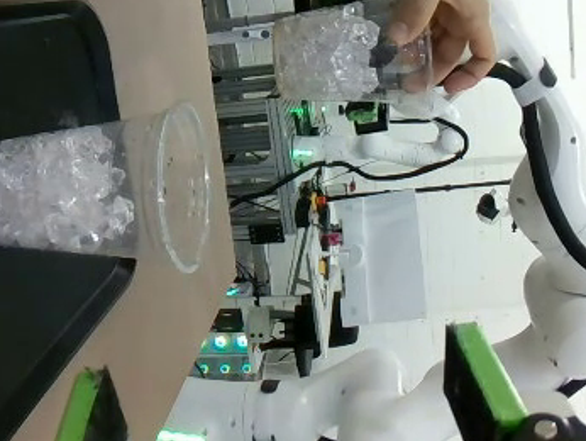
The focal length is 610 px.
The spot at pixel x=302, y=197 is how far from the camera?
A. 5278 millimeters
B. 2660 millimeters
B.
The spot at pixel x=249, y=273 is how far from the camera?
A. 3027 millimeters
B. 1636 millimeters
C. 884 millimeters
A.
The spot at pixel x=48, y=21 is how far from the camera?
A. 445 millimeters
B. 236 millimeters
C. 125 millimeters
A.
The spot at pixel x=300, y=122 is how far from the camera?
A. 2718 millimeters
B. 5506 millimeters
A.
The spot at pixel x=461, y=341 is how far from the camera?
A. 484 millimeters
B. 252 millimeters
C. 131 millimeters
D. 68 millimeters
C.
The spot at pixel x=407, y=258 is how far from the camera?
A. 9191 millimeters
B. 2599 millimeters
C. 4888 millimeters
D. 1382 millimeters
B.
